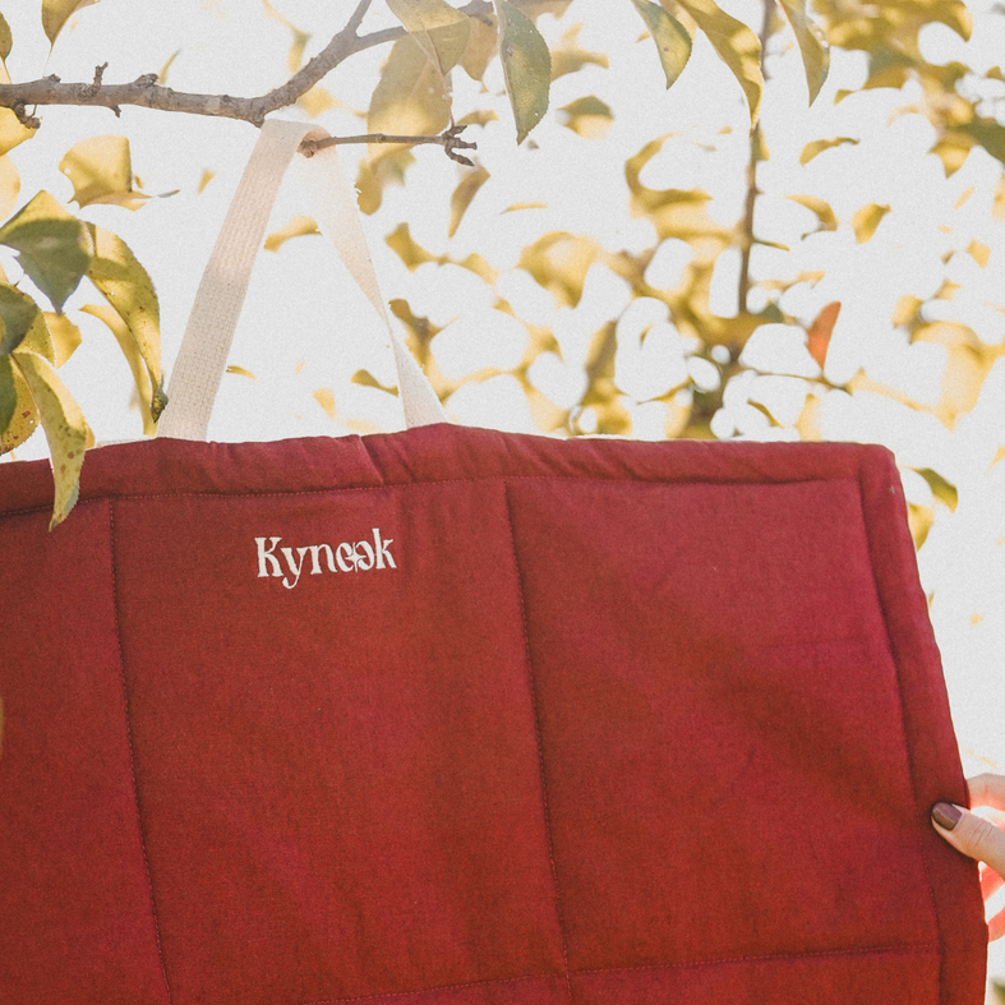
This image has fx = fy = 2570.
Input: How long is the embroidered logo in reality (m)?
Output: approximately 0.06 meters
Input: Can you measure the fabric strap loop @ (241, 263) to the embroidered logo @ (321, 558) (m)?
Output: approximately 0.15 meters
